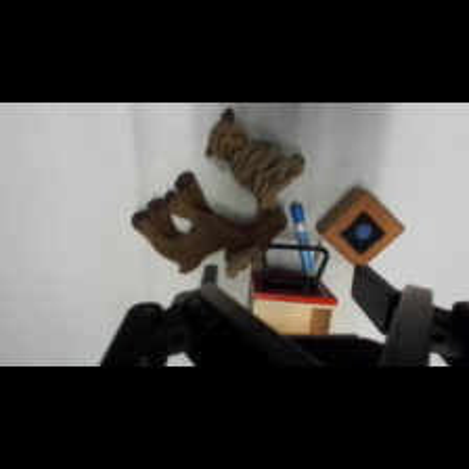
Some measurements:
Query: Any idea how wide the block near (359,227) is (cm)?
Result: 9.5 cm, roughly.
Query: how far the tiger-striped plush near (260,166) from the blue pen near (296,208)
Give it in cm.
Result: Estimated: 10.6 cm.
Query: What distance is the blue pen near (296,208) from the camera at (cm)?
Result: Roughly 39.0 cm from the viewpoint.
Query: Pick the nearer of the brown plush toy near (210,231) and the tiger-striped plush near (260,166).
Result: That's the tiger-striped plush.
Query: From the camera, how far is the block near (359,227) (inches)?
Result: About 14.5 in.
